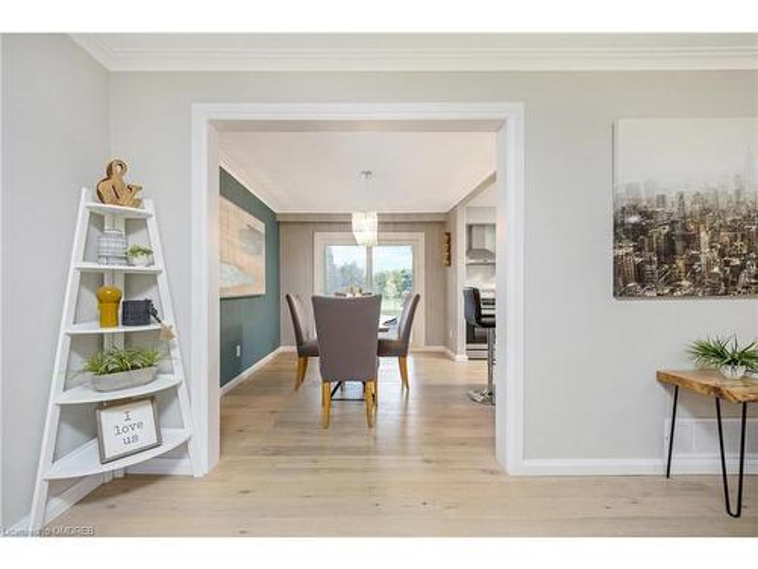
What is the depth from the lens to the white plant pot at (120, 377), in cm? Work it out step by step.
Edges: (91, 383), (157, 374)
Physical span parallel to the image plane ≈ 31.4 cm
Span in the image = √((157 − 91)² + (383 − 374)²) = 67 px
Focal length ≈ 390 px
Depth = focal length × physical span ÷ span in the image = 390 × 31.4 ÷ 67 = 182.8 cm
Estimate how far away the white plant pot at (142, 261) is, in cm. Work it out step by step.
Edges: (129, 261), (153, 260)
Physical span parallel to the image plane ≈ 12.5 cm
Span in the image = √((153 − 129)² + (261 − 260)²) = 24 px
Depth = focal length × physical span ÷ span in the image = 390 × 12.5 ÷ 24 = 203.1 cm
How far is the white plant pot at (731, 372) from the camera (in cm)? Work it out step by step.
Edges: (720, 371), (746, 372)
Physical span parallel to the image plane ≈ 12.7 cm
Span in the image = √((746 − 720)² + (372 − 371)²) = 26 px
Depth = focal length × physical span ÷ span in the image = 390 × 12.7 ÷ 26 = 190.5 cm
